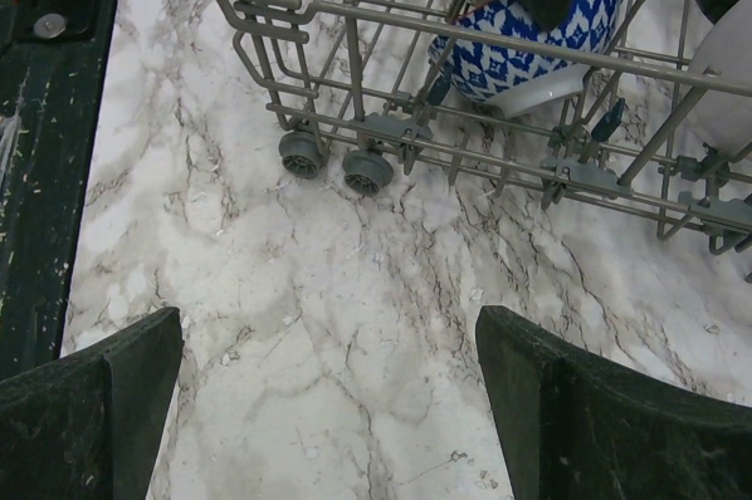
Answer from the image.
Q1. What lateral offset separates the bowl at pixel (484, 70) from the gripper's fingertips, in mm? Positive means left.
A1. -88

Q2. What is the forward (approach-axis) distance from the jaw tips to the bowl at pixel (484, 70), in mm?
A2. 185

